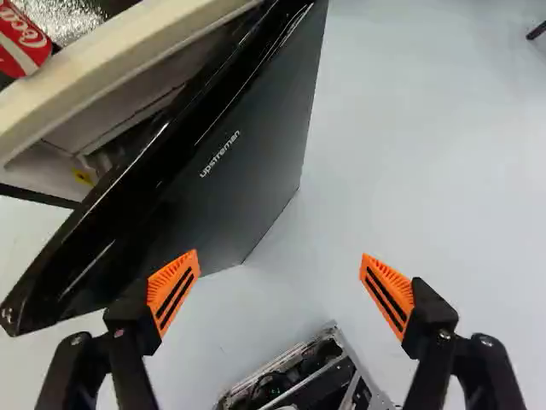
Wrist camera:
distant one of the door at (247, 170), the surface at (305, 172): the surface at (305, 172)
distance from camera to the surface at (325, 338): 79 cm
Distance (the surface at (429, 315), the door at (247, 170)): 31 cm
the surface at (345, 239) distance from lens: 95 cm
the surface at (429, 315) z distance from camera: 11 cm
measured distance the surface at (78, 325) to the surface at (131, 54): 127 cm
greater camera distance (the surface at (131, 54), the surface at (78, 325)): the surface at (78, 325)
